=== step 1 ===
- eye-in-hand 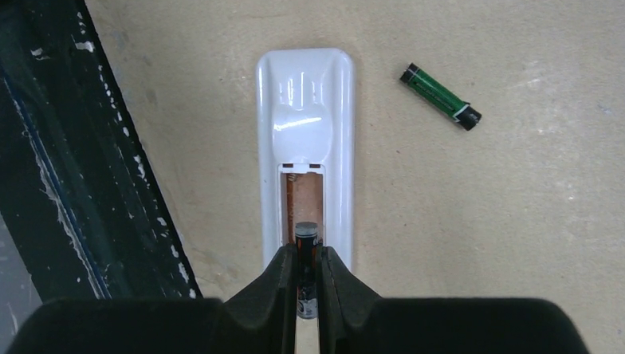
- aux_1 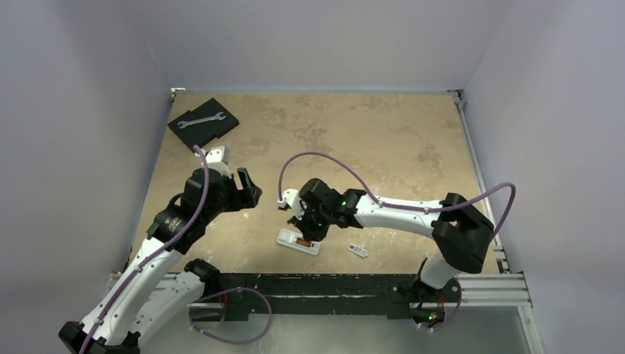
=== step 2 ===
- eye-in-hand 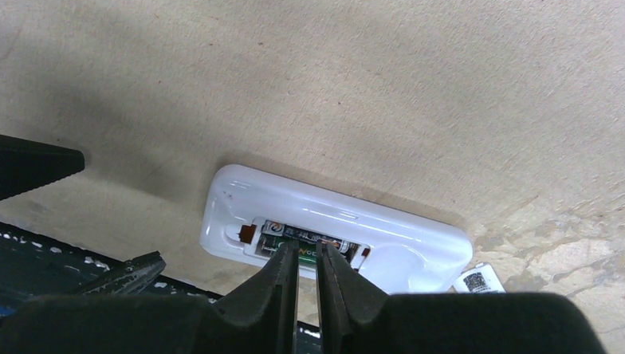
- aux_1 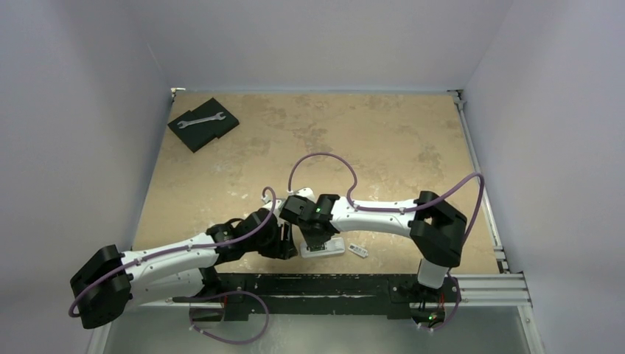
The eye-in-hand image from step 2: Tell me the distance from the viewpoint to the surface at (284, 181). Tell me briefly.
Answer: The depth of the surface at (284, 181) is 15.7 cm.
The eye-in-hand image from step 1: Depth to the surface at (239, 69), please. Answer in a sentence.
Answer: From the lens, the surface at (239, 69) is about 18.9 cm away.
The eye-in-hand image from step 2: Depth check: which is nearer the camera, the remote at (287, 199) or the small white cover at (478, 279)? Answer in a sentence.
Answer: Looking at the remote at (287, 199) and the small white cover at (478, 279), what sits nearer the lens is the remote.
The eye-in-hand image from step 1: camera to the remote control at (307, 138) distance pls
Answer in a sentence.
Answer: Along the camera's viewing axis, the remote control at (307, 138) is 16.7 cm out.
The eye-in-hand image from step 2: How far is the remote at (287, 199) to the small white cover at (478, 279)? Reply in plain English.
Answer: Straight-line distance, the remote at (287, 199) to the small white cover at (478, 279): 12.7 cm.
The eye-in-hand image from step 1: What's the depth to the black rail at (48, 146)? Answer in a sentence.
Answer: The distance between the lens and the black rail at (48, 146) is 21.3 cm.
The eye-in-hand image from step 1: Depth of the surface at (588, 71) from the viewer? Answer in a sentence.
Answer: Relative to the camera, the surface at (588, 71) sits at a depth of 16.1 cm.
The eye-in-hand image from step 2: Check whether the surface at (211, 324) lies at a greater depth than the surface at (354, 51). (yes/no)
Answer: No
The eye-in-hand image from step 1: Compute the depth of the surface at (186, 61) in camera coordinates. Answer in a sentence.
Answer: From the lens, the surface at (186, 61) is about 19.3 cm away.
